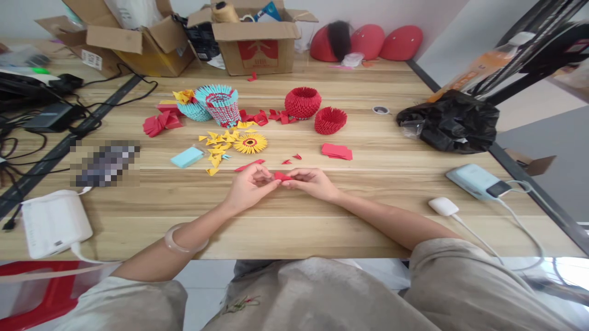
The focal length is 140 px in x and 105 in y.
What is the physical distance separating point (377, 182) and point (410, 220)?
0.421 feet

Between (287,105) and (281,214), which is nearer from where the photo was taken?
(281,214)

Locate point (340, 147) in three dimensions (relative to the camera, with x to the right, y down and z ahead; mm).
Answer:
(141, -75, 392)

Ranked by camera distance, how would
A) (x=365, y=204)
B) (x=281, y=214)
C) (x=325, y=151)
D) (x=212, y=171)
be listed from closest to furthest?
(x=365, y=204)
(x=281, y=214)
(x=212, y=171)
(x=325, y=151)

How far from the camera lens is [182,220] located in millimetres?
298

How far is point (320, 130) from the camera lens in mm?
399

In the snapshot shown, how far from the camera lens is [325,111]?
38.5 cm

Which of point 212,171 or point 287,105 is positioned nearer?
point 212,171

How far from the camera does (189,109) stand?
382 mm

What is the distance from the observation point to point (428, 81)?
0.599 m

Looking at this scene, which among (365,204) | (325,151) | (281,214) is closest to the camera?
(365,204)

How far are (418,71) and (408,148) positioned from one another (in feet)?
1.951

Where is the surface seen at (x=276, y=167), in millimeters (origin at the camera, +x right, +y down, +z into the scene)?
(-32, -3, 359)

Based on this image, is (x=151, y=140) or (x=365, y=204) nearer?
(x=365, y=204)

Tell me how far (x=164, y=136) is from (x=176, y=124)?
57mm

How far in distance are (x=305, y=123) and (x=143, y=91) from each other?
1.869 feet

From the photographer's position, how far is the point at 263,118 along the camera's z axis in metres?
0.426

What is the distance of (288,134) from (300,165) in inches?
5.28

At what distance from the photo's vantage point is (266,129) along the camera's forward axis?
42.1 cm

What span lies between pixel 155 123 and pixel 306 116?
429 mm

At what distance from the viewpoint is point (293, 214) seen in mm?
296

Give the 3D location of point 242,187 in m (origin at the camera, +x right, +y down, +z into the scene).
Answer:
(-0.077, 0.041, 0.237)

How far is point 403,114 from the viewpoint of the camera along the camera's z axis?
0.446 metres
